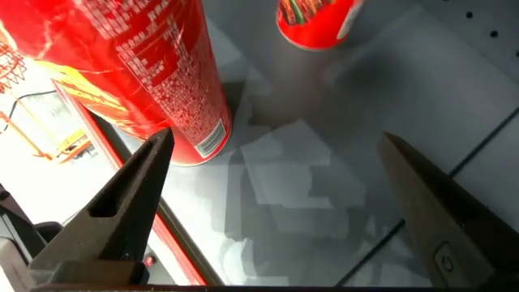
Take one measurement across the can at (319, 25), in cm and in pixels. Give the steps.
Physical size ≈ 6.6 cm
Endpoints: (277, 25), (352, 25)
Apparent size = 352 - 277 = 75 px
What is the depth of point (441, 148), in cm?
22.0
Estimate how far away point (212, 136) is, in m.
0.18
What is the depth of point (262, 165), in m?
0.21
